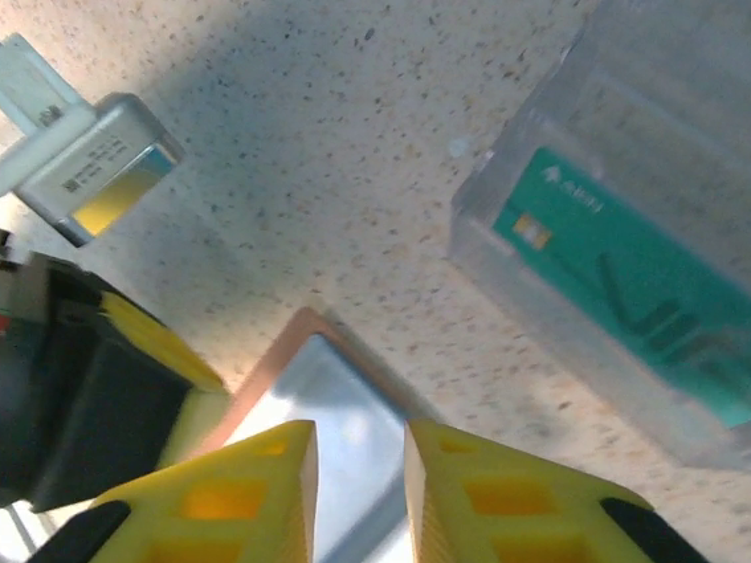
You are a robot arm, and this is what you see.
How far must I push the gripper forward so the fingertips line up with the teal credit card at [685, 321]?
A) 9.5 cm
B) 6.5 cm
C) 14.0 cm
D) 4.4 cm
D) 4.4 cm
Is the teal credit card at [685, 321] on the gripper's line, within 4 cm?
A) No
B) Yes
A) No
